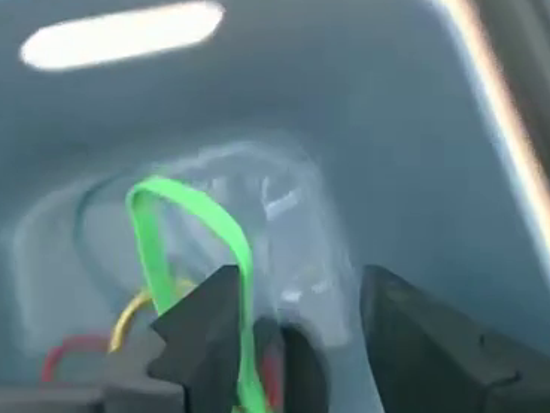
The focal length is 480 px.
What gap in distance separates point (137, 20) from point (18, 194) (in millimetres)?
82

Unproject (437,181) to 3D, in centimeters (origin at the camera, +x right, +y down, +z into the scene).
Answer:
(4.0, -0.6, 12.1)

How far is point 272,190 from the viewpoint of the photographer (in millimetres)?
169

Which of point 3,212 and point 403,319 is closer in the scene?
point 403,319

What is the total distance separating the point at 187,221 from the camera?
0.162 metres

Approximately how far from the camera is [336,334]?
0.158m

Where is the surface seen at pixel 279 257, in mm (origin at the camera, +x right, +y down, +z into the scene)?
(1, 17, 163)

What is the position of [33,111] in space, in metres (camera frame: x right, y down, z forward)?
(-0.066, -0.026, 0.128)

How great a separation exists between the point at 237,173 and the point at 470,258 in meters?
0.084

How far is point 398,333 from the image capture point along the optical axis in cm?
8.5

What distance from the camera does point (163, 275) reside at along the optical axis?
0.153 meters

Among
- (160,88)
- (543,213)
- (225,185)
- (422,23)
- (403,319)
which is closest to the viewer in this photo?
(403,319)

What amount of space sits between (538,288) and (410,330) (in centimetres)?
3.4

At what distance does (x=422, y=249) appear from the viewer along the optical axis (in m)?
0.131

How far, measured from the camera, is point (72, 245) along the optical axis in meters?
0.155

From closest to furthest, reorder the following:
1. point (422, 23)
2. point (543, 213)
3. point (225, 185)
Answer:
point (422, 23), point (225, 185), point (543, 213)

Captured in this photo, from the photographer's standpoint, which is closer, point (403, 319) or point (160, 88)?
point (403, 319)

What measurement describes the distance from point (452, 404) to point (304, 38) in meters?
0.102

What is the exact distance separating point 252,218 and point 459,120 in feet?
0.255

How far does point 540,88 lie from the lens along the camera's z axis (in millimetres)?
202

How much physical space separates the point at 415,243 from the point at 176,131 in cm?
8.5

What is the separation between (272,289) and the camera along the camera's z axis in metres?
0.160
